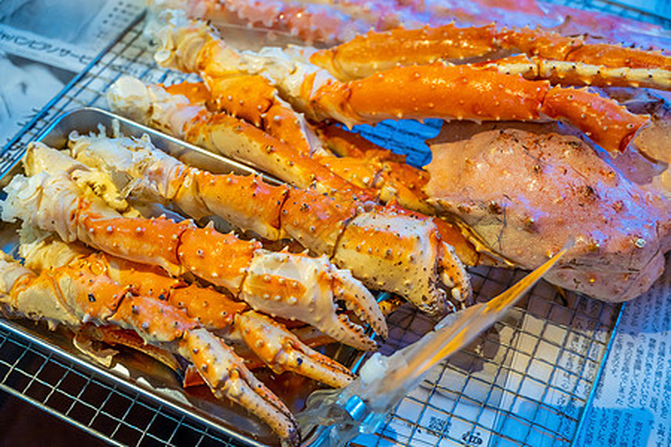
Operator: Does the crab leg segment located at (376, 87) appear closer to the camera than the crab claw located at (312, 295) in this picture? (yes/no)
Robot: No.
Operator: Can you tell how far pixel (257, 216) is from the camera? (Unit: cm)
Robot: Around 58.0 centimetres.
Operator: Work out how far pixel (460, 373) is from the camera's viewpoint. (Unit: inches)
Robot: Around 24.2 inches.
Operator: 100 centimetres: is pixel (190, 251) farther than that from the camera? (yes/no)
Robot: No.
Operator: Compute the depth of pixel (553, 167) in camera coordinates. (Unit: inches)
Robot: Around 23.4 inches.
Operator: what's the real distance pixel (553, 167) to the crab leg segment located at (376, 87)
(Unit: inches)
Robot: Around 4.9 inches.
